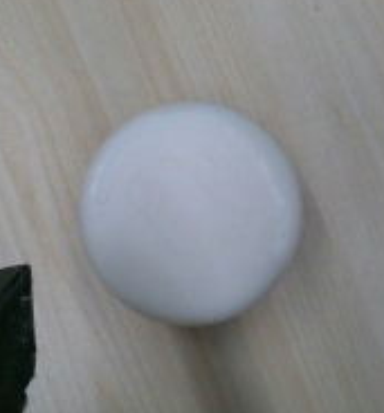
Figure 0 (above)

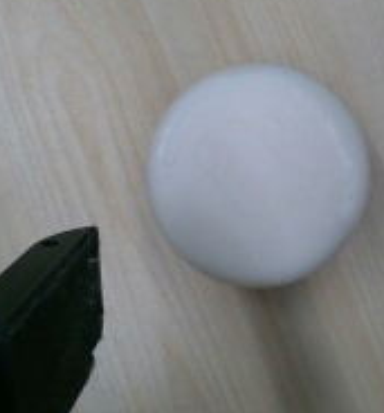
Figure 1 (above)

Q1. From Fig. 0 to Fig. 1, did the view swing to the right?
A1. No.

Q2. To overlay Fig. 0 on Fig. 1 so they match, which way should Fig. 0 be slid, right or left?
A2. Right.

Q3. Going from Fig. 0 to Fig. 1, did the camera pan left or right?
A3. Left.

